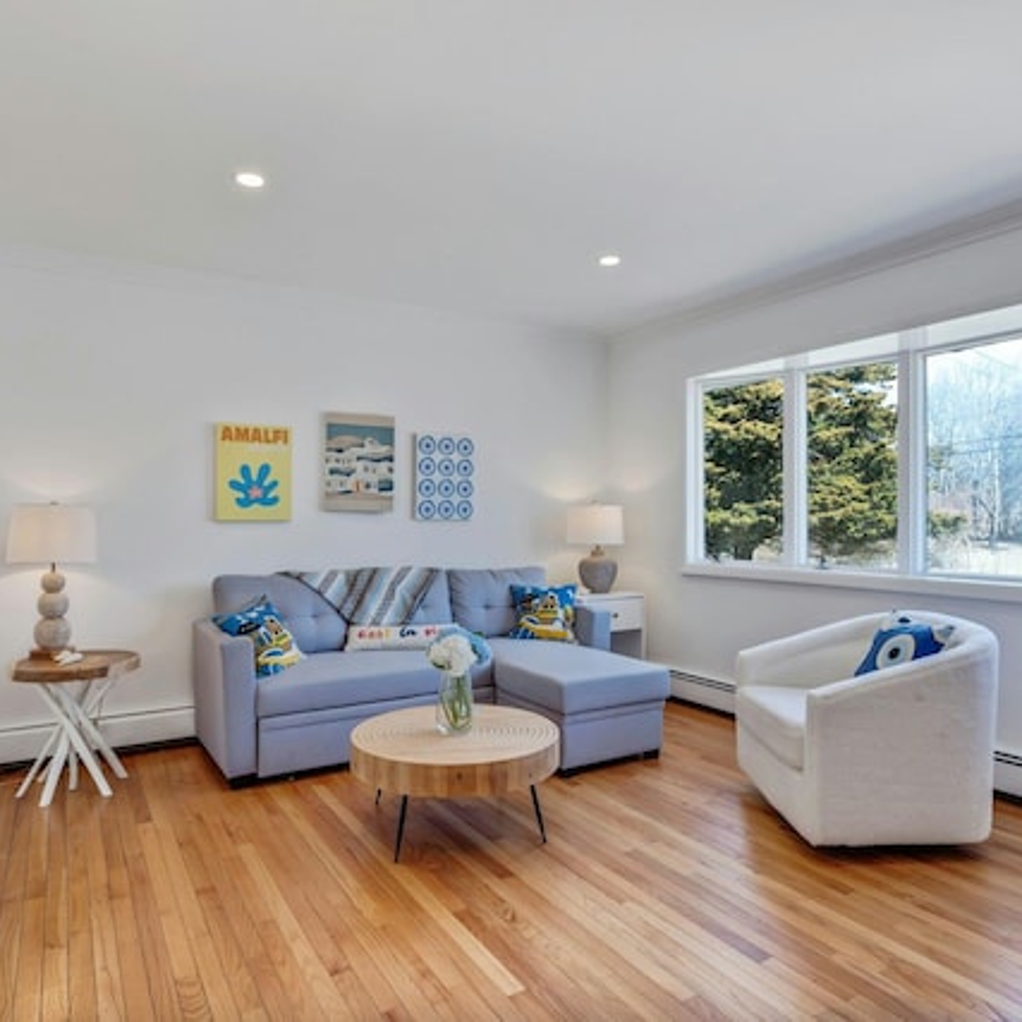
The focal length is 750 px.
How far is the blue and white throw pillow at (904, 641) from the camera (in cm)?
288.9
